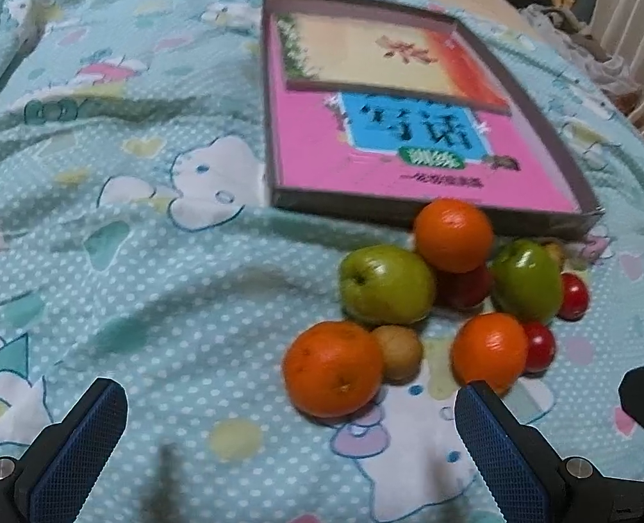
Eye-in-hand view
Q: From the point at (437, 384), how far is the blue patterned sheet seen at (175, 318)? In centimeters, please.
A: Approximately 12.6 cm
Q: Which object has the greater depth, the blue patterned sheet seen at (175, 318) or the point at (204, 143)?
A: The point at (204, 143)
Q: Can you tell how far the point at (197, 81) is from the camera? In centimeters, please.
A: Approximately 23.9 cm
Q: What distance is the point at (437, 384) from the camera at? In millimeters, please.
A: Approximately 180 mm
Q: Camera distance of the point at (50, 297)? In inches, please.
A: Approximately 6.2 in
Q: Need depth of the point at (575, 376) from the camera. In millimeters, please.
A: Approximately 195 mm
